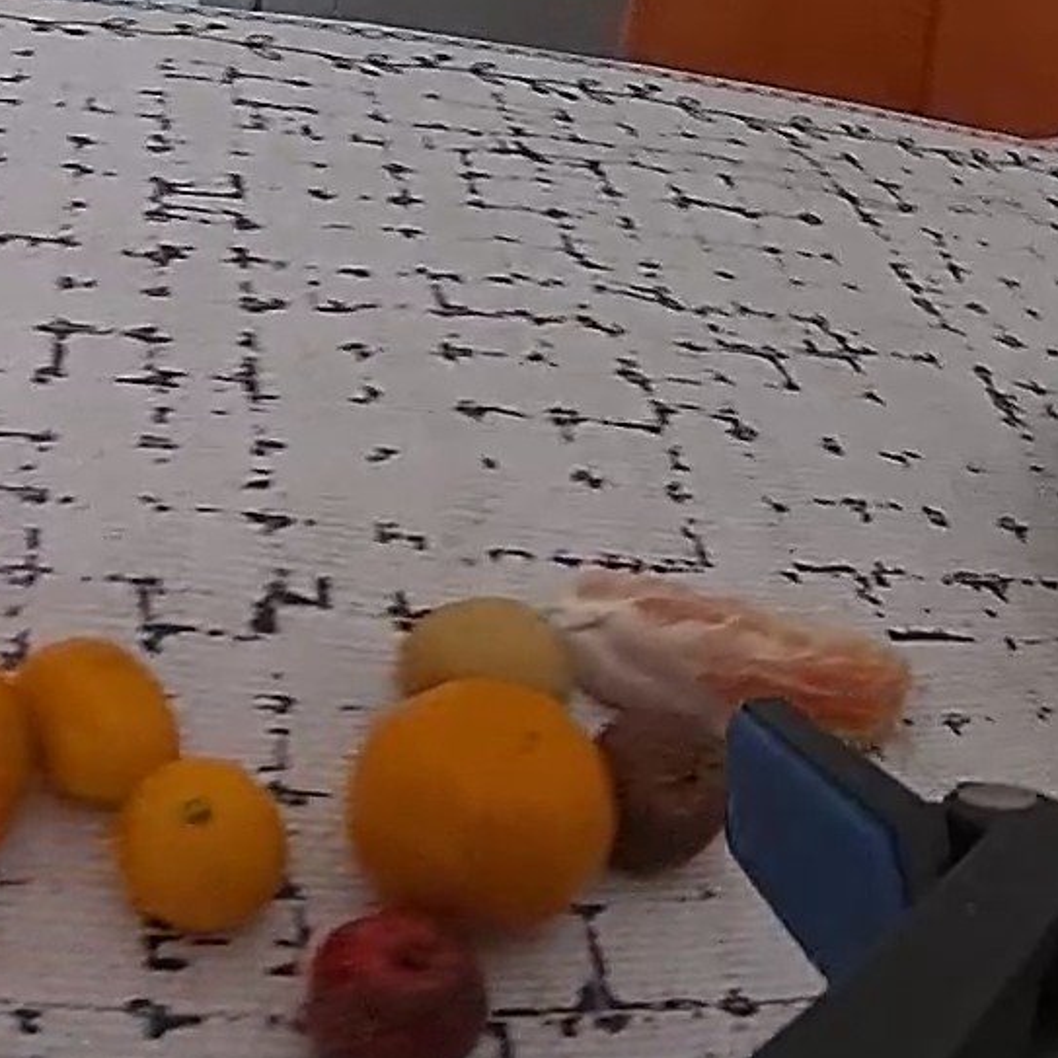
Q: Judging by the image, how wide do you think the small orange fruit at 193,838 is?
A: Close to 2.3cm.
